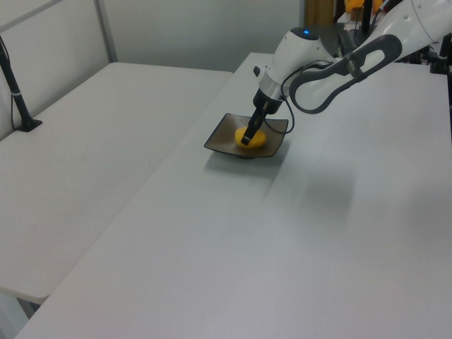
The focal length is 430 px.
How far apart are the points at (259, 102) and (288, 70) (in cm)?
12.8
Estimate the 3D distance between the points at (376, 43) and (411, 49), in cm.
7.8
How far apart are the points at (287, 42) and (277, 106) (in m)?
0.18
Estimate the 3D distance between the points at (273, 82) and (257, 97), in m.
0.08
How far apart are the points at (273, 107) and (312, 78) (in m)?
0.20
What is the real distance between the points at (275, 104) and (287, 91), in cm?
5.3
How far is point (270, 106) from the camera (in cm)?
114.2
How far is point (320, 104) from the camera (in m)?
0.98
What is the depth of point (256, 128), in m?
1.16
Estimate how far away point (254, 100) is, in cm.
116.2
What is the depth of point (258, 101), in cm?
114.9
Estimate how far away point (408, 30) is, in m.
0.88
